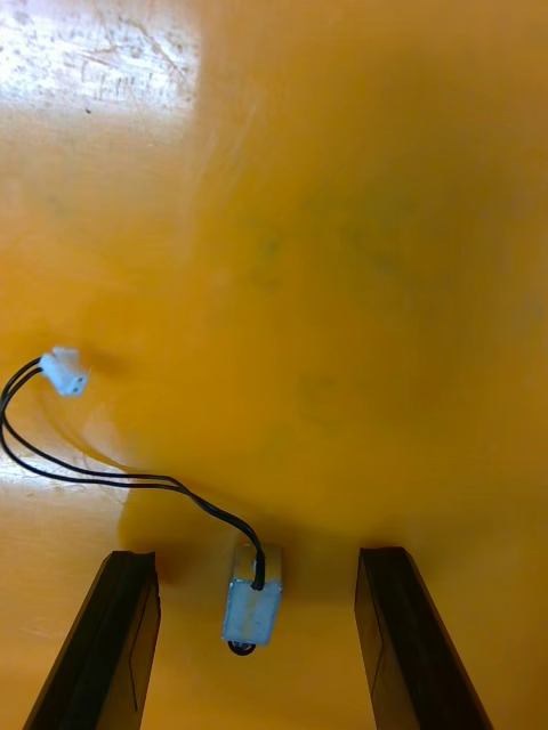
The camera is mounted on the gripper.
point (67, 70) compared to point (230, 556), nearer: Point (67, 70).
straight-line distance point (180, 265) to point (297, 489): 0.05 metres.
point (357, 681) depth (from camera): 0.12 metres.
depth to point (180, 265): 0.08 metres.
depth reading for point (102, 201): 0.07 metres.
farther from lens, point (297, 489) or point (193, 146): Point (297, 489).
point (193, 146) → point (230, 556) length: 0.09 metres.
